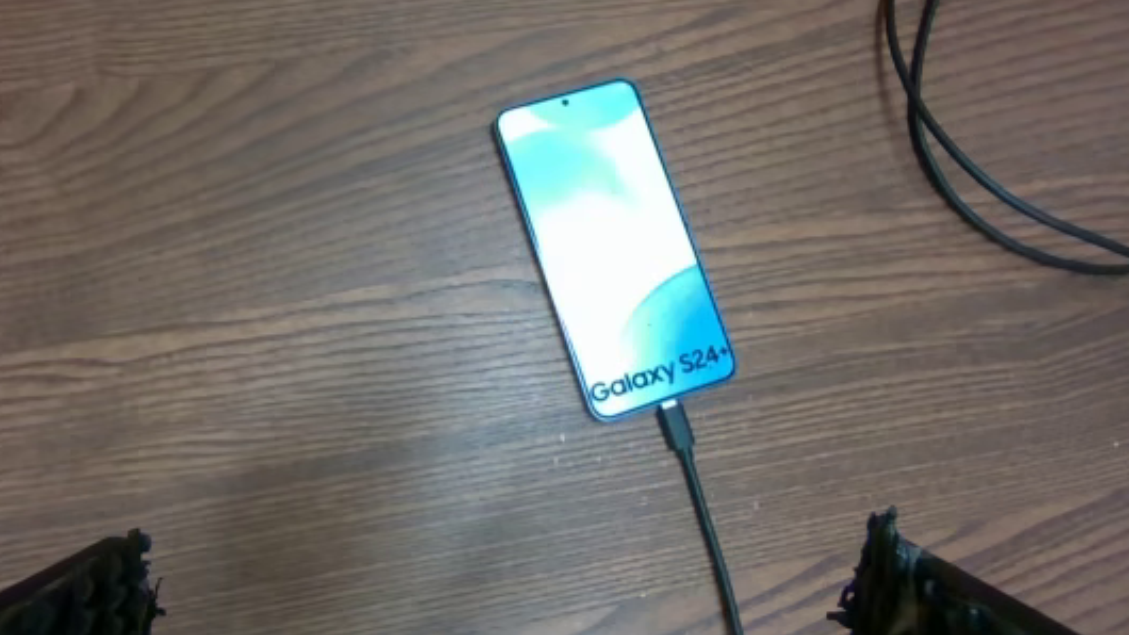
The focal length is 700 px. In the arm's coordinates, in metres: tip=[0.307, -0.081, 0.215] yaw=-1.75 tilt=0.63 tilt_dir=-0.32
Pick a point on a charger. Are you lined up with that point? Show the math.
Charger: at (701, 514)
Where the gripper would land if it went straight down: (426, 489)
Offset right in the picture ≈ 0.128 m
Offset up in the picture ≈ -0.010 m
Picture right, in the arm's axes = (cos(yaw), sin(yaw)) = (cos(-1.75), sin(-1.75)) = (-0.178, -0.984)
Picture up, in the arm's axes = (-sin(yaw), cos(yaw)) = (0.984, -0.178)
Move = offset right × picture right + offset up × picture up = 0.128 × (-0.178, -0.984) + (-0.010) × (0.984, -0.178) = (-0.033, -0.124) m
New position = tip + move = (0.307, -0.081) + (-0.033, -0.124) = (0.274, -0.205) m
Distance to move = √((-0.033)² + (-0.124)²) = 0.128 m
Lined up (within 0.02 m)? 0.128 ≥ 0.02, so no
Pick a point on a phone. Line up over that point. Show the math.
Phone: at (616, 248)
Where the gripper would land if it went straight down: (426, 489)
Offset right in the picture ≈ 0.087 m
Offset up in the picture ≈ 0.113 m
Picture right, in the arm's axes = (cos(yaw), sin(yaw)) = (cos(-1.75), sin(-1.75)) = (-0.178, -0.984)
Picture up, in the arm's axes = (-sin(yaw), cos(yaw)) = (0.984, -0.178)
Move = offset right × picture right + offset up × picture up = 0.087 × (-0.178, -0.984) + 0.113 × (0.984, -0.178) = (0.096, -0.106) m
New position = tip + move = (0.307, -0.081) + (0.096, -0.106) = (0.403, -0.187) m
Distance to move = √(0.096² + (-0.106)²) = 0.143 m
Lined up before the move (within 0.02 m)? 0.143 ≥ 0.02, so no
